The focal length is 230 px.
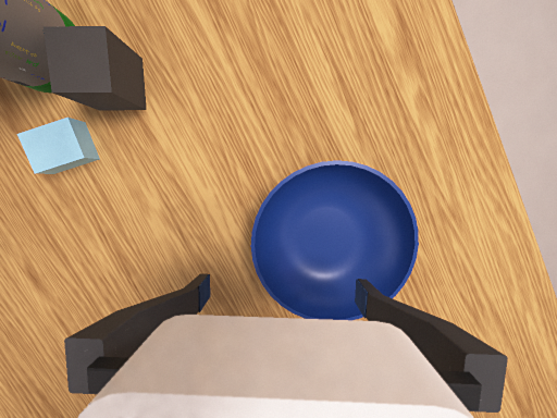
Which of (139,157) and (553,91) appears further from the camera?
(553,91)

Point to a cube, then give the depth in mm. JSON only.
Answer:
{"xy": [95, 68], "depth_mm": 159}

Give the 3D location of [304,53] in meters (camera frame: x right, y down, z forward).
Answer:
(0.022, -0.133, 0.196)

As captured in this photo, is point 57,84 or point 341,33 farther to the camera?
point 341,33

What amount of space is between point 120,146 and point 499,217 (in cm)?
35.9

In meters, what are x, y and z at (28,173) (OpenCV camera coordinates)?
(-0.231, -0.033, 0.211)

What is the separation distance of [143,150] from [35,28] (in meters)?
0.098

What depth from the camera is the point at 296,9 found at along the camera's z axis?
7.53 inches

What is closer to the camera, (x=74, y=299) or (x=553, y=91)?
(x=74, y=299)

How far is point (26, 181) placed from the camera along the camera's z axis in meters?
0.212

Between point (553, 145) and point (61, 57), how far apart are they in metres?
1.579

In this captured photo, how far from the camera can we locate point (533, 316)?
0.228 meters

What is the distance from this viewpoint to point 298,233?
0.213 m

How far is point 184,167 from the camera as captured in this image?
0.209 meters

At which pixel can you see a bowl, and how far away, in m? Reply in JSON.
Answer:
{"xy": [333, 238], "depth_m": 0.214}

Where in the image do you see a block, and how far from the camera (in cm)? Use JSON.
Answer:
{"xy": [59, 146], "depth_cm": 19.1}

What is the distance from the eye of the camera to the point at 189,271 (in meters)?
0.223

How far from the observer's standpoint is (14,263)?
0.732ft

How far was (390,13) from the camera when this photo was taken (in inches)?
7.53

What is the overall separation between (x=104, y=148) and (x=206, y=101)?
102mm
